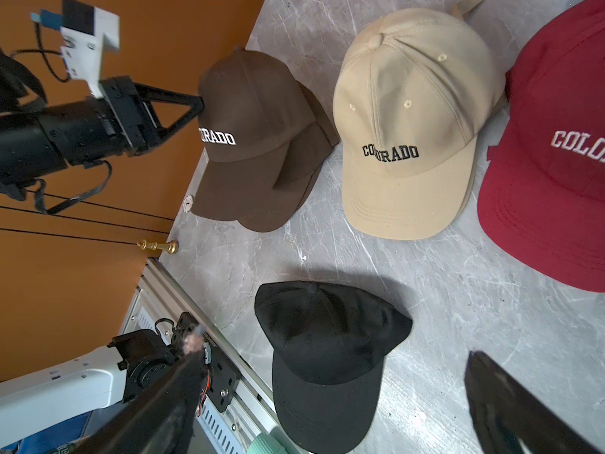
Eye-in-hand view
- After turning the image a quarter turn counterclockwise, would the red cap at [604, 181] sit above or below the plain black fabric baseball cap at [332, 328]?
- Above
- To push the red cap at [604, 181] off the nearer of the photo's left and right edges, which side of it do I poke, left or right?
- Left
- If only the right half of the picture were kept, would the beige cap at [420, 84] be cropped out?
- No
- In a 180-degree rotated copy of this photo, is the gripper to the left of the brown cap at [258, 124]?
- Yes
